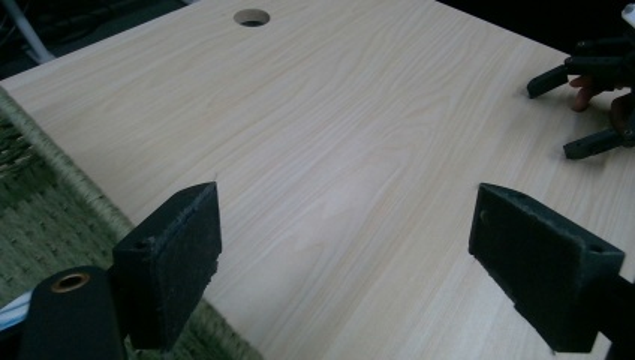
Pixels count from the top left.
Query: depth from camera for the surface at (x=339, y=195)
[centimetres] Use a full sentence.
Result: The distance from the camera to the surface at (x=339, y=195) is 28.1 centimetres.
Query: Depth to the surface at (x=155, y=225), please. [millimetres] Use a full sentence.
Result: From where the picture was taken, the surface at (x=155, y=225) is about 72 millimetres away.
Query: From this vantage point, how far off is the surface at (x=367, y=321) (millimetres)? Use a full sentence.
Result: Looking through the camera, the surface at (x=367, y=321) is about 223 millimetres away.
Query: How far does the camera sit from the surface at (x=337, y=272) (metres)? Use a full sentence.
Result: From where the picture was taken, the surface at (x=337, y=272) is about 0.242 metres away.
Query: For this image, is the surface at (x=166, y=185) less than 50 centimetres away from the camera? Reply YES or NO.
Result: YES
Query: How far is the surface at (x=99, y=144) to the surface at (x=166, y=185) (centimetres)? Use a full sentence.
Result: The Euclidean distance from the surface at (x=99, y=144) to the surface at (x=166, y=185) measures 8.3 centimetres.
